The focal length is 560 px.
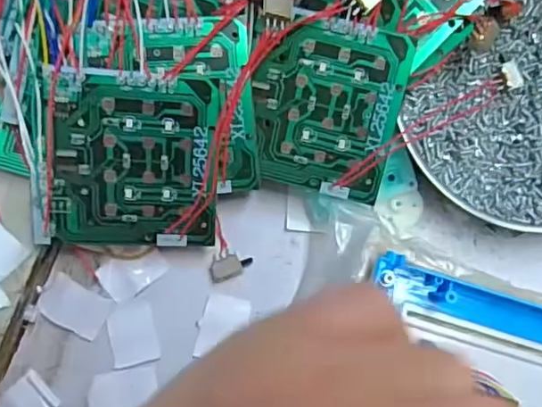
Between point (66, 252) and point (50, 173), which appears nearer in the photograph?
point (50, 173)

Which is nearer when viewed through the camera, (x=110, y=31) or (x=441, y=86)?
(x=110, y=31)

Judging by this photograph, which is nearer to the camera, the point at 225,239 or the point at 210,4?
the point at 210,4

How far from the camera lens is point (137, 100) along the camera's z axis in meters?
0.235

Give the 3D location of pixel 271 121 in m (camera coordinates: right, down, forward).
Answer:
(0.001, -0.035, 0.245)

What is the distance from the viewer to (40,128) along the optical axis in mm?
233

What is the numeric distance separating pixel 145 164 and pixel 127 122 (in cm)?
1.8

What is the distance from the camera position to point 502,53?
10.21 inches

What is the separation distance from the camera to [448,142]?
0.257 meters

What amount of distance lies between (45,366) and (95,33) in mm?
144

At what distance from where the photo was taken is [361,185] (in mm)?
241

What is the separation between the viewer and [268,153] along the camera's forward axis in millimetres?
247

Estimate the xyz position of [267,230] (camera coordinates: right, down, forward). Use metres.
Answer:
(-0.001, 0.013, 0.266)

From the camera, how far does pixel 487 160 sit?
0.255 metres

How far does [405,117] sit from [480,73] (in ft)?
0.148

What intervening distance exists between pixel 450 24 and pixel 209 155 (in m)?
0.117

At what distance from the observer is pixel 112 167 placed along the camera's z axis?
0.240 meters

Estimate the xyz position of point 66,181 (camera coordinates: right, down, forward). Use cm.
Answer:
(-8.3, -0.9, 24.0)

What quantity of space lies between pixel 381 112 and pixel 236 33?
0.068 metres

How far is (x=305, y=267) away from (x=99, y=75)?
120mm

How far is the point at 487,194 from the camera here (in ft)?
0.827
